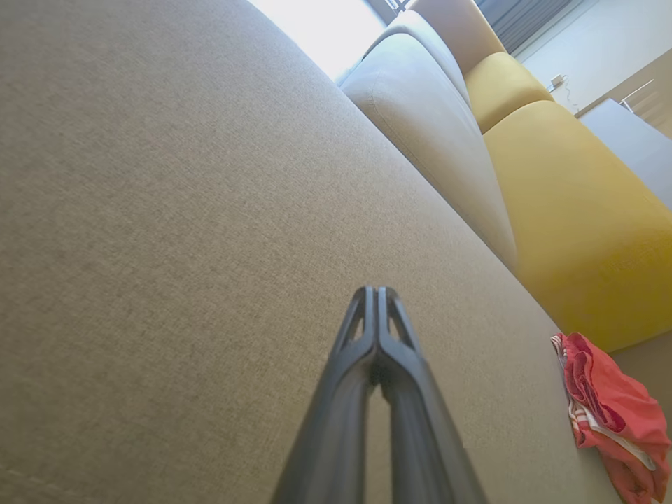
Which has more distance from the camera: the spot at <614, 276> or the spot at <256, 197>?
The spot at <614, 276>.
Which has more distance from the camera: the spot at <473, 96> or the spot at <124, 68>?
The spot at <473, 96>.
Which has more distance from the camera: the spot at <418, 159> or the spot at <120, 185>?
The spot at <418, 159>.
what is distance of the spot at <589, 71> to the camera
1.868 m.
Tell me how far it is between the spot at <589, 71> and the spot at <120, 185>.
2.543 m.
